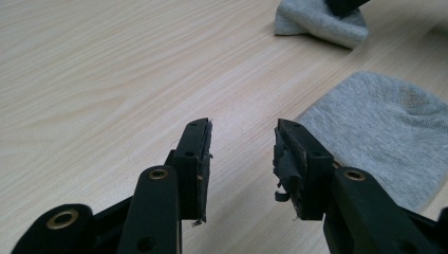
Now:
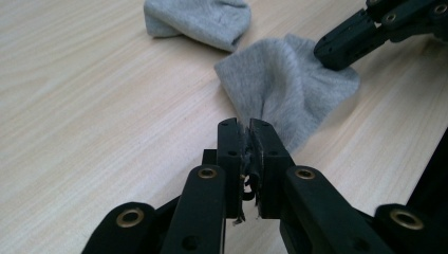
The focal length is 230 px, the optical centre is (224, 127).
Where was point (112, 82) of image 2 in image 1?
[188, 106]
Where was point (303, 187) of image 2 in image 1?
on the gripper
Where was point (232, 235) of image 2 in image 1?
out of view
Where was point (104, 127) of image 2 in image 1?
hidden
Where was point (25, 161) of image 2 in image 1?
[107, 184]
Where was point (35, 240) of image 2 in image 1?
out of view
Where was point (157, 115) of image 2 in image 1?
[238, 147]
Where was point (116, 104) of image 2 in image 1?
hidden
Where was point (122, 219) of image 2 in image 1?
on the gripper
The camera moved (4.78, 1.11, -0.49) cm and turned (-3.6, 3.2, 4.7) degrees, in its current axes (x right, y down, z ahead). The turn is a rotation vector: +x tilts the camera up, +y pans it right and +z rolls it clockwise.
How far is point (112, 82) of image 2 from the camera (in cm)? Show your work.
Same point in image 1: (188, 106)
Lens distortion: small
With the camera's turn undone = (188, 106) rotated by (3.6, -3.2, -4.7) degrees = (172, 95)
Shift in x = 172 - 112 = 60 px
Pixels from centre = 172 - 224 = -52 px
Depth = (focal length * move right - pixels from centre * move ahead) / shift = (230 * 4.78 - (-52) * (-0.49)) / 60 = (1099.4 - 25.48) / 60 = 1073.92 / 60 = 17.9 cm
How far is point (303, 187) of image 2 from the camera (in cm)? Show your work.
Same point in image 1: it moves with the camera, so can't triangulate
Depth by eye ~ 6.3 cm
